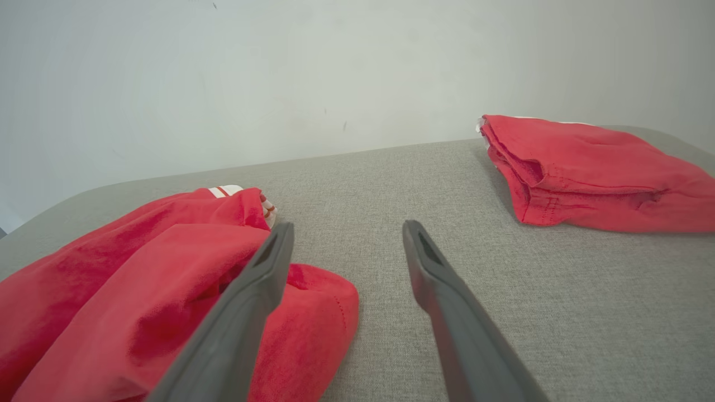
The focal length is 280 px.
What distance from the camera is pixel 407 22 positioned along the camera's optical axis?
45.4 centimetres

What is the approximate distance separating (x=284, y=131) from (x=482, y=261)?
51.0 centimetres

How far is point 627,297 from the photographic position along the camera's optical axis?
0.525ft

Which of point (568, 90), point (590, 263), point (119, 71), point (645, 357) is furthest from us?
point (119, 71)

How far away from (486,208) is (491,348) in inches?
8.04

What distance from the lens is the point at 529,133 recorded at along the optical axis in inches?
10.31

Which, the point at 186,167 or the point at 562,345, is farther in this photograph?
the point at 186,167

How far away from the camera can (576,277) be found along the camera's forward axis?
6.94 inches

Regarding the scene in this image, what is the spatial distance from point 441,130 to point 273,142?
1.165 feet

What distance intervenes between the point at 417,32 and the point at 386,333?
1.634 ft

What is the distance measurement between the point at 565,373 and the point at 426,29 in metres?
0.518

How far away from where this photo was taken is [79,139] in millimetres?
640

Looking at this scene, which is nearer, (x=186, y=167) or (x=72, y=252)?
(x=72, y=252)

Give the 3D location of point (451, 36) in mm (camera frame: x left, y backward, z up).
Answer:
(-158, -458, 319)

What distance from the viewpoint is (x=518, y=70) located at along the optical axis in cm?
47.6

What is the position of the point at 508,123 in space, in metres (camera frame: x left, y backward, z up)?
(-0.161, -0.290, 0.106)

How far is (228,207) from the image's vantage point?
0.232 metres

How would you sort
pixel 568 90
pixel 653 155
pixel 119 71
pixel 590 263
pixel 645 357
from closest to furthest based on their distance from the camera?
pixel 645 357
pixel 590 263
pixel 653 155
pixel 568 90
pixel 119 71

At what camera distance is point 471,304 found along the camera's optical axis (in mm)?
73

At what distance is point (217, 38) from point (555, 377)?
2.181ft

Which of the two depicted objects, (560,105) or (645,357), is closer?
(645,357)

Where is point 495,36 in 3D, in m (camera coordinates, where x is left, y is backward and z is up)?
(-0.230, -0.452, 0.316)

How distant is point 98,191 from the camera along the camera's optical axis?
46.6 centimetres
